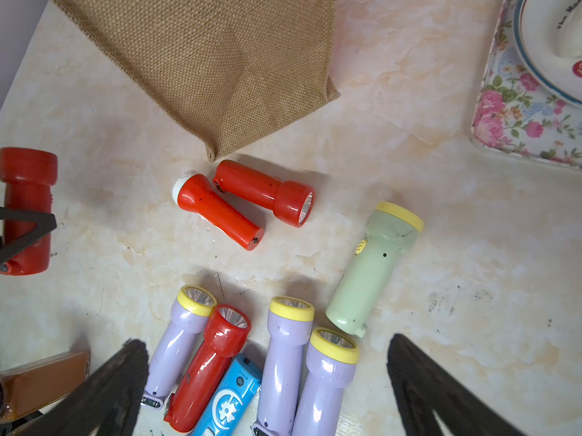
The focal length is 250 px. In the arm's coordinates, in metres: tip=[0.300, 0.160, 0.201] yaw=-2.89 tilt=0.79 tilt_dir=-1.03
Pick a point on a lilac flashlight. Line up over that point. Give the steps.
Lilac flashlight: at (289, 322)
Spot straight below the gripper: (313, 314)
Offset right in the picture ≈ -0.021 m
Offset up in the picture ≈ -0.006 m
Picture right, in the arm's axes = (cos(yaw), sin(yaw)) = (cos(-2.89), sin(-2.89)) = (-0.969, -0.249)
Picture up, in the arm's axes = (-sin(yaw), cos(yaw)) = (0.249, -0.969)
Move = offset right · picture right + offset up · picture up = -0.021 · (-0.969, -0.249) + (-0.006) · (0.249, -0.969) = (0.019, 0.011) m
Goal = tip + move = (0.300, 0.160) + (0.019, 0.011) = (0.319, 0.171) m
Length of the move = √(0.019² + 0.011²) = 0.022 m
Lined up to begin with (within 0.02 m)? 0.022 ≥ 0.02, so no
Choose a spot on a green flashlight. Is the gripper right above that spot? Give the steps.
Green flashlight: at (392, 228)
Spot straight below the gripper: (313, 314)
Offset right in the picture ≈ 0.078 m
Offset up in the picture ≈ 0.074 m
Picture right, in the arm's axes = (cos(yaw), sin(yaw)) = (cos(-2.89), sin(-2.89)) = (-0.969, -0.249)
Picture up, in the arm's axes = (-sin(yaw), cos(yaw)) = (0.249, -0.969)
Move = offset right · picture right + offset up · picture up = 0.078 · (-0.969, -0.249) + 0.074 · (0.249, -0.969) = (-0.057, -0.091) m
Goal = tip + move = (0.300, 0.160) + (-0.057, -0.091) = (0.243, 0.069) m
Length of the move = √((-0.057)² + (-0.091)²) = 0.107 m
Lined up (within 0.02 m)? 0.107 ≥ 0.02, so no
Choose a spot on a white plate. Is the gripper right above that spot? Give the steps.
White plate: at (539, 15)
Spot straight below the gripper: (313, 314)
Offset right in the picture ≈ 0.245 m
Offset up in the picture ≈ 0.280 m
Picture right, in the arm's axes = (cos(yaw), sin(yaw)) = (cos(-2.89), sin(-2.89)) = (-0.969, -0.249)
Picture up, in the arm's axes = (-sin(yaw), cos(yaw)) = (0.249, -0.969)
Move = offset right · picture right + offset up · picture up = 0.245 · (-0.969, -0.249) + 0.280 · (0.249, -0.969) = (-0.168, -0.332) m
Goal = tip + move = (0.300, 0.160) + (-0.168, -0.332) = (0.132, -0.172) m
Length of the move = √((-0.168)² + (-0.332)²) = 0.372 m
Lined up (within 0.02 m)? 0.372 ≥ 0.02, so no
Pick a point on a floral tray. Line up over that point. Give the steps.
Floral tray: at (524, 123)
Spot straight below the gripper: (313, 314)
Offset right in the picture ≈ 0.221 m
Offset up in the picture ≈ 0.178 m
Picture right, in the arm's axes = (cos(yaw), sin(yaw)) = (cos(-2.89), sin(-2.89)) = (-0.969, -0.249)
Picture up, in the arm's axes = (-sin(yaw), cos(yaw)) = (0.249, -0.969)
Move = offset right · picture right + offset up · picture up = 0.221 · (-0.969, -0.249) + 0.178 · (0.249, -0.969) = (-0.170, -0.228) m
Goal = tip + move = (0.300, 0.160) + (-0.170, -0.228) = (0.130, -0.068) m
Length of the move = √((-0.170)² + (-0.228)²) = 0.284 m
Lined up to begin with (within 0.02 m)? 0.284 ≥ 0.02, so no
